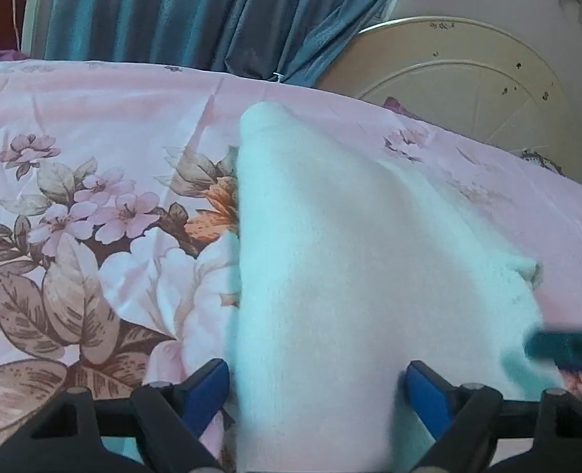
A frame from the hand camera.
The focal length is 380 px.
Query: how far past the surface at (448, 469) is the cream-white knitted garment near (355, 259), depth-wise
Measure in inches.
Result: Roughly 4.5 inches farther from the camera.
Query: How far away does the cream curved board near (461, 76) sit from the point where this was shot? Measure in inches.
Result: It's 60.6 inches away.
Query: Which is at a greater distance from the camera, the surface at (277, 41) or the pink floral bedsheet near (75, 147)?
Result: That would be the surface at (277, 41).
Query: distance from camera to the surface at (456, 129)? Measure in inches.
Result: It's about 67.5 inches away.
